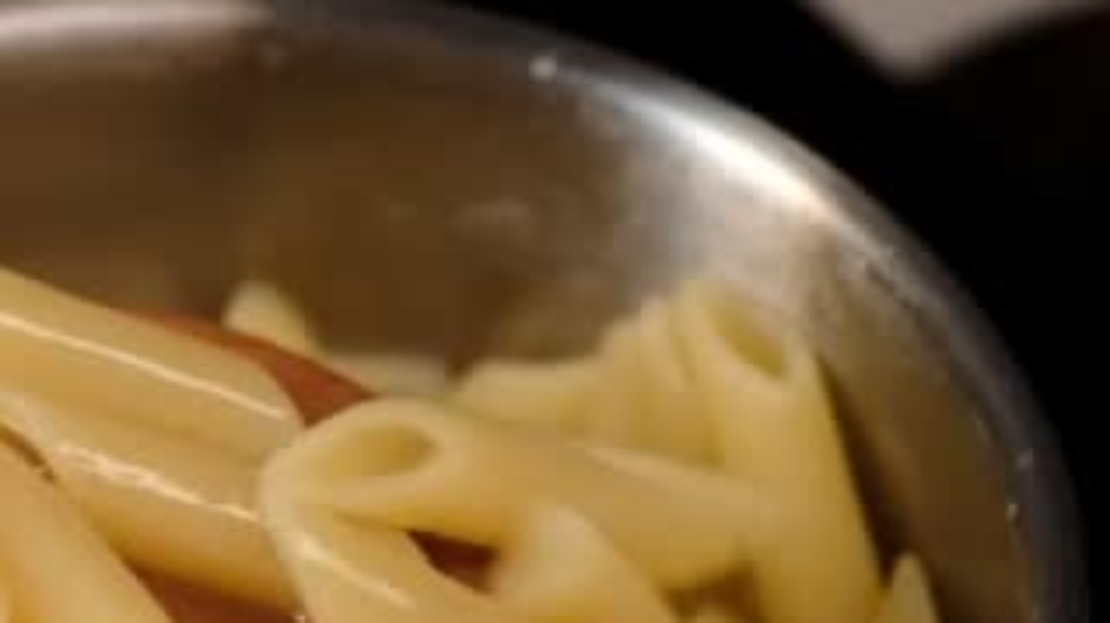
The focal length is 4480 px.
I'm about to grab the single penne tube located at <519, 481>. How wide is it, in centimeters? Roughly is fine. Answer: It's about 1 centimeter across.
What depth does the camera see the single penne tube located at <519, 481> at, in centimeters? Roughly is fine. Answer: Roughly 45 centimeters from the viewpoint.
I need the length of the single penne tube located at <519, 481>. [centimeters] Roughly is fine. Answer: 5 centimeters or so.
